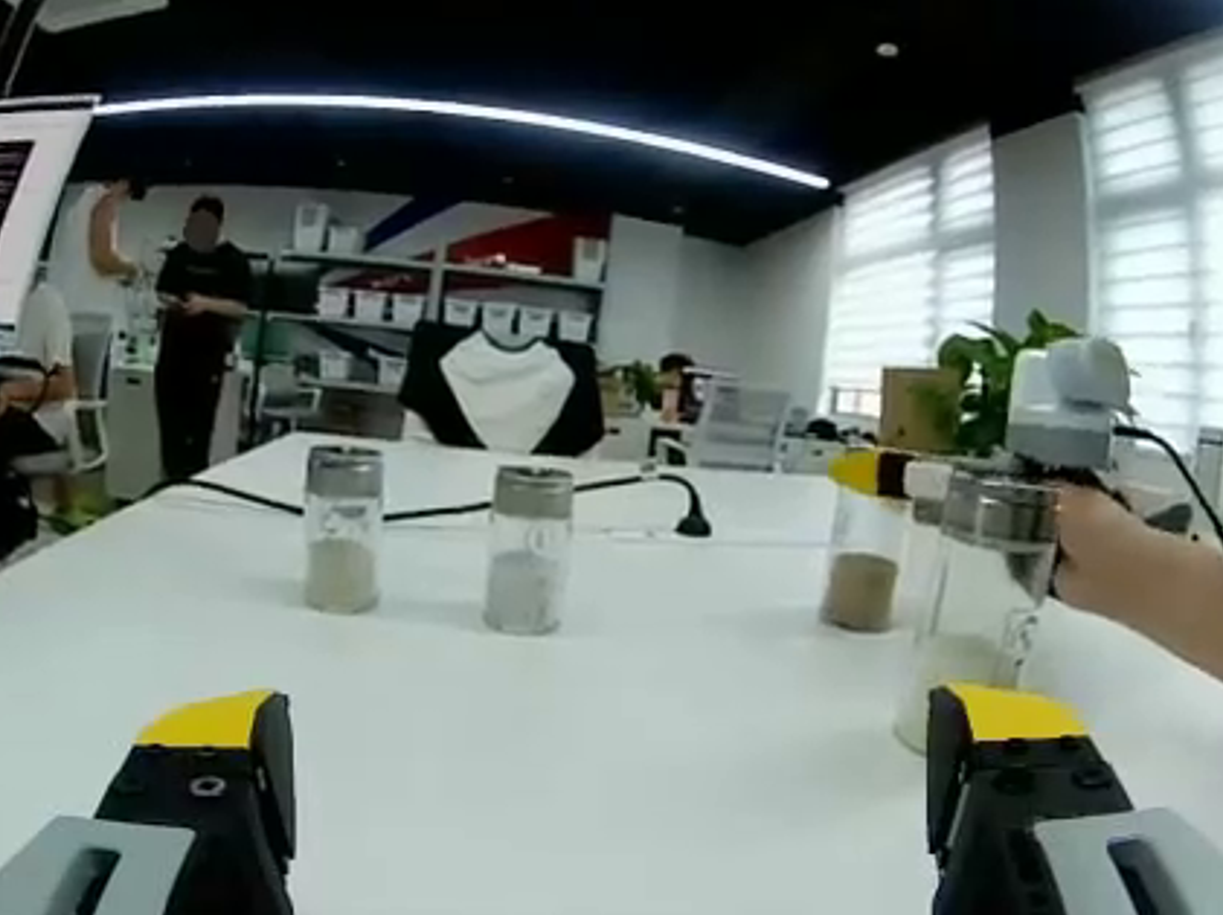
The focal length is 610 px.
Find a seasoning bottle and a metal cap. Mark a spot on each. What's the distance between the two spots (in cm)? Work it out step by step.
Seasoning bottle: pixel (341, 472), depth ≈ 30.1 cm
Metal cap: pixel (527, 492), depth ≈ 31.6 cm
Offset in the image plane ≈ 10.0 cm
Depth offset = 31.6 − 30.1 = 1.5 cm
Straight-line distance = √(offset in the image plane² + depth offset²) = √(10.0² + 1.5²) = 10.1 cm
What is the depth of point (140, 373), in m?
2.425
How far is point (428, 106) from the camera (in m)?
3.157
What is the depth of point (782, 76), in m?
2.876
